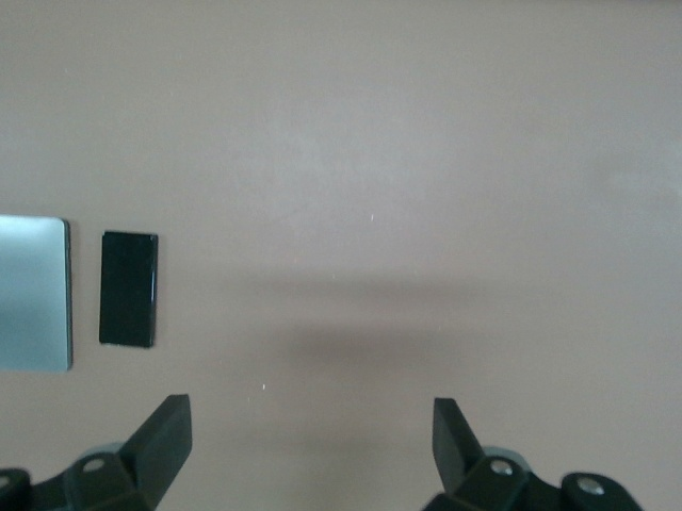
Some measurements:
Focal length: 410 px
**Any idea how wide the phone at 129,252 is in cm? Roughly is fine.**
8 cm

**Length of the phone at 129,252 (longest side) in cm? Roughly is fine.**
16 cm

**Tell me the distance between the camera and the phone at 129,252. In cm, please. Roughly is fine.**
55 cm

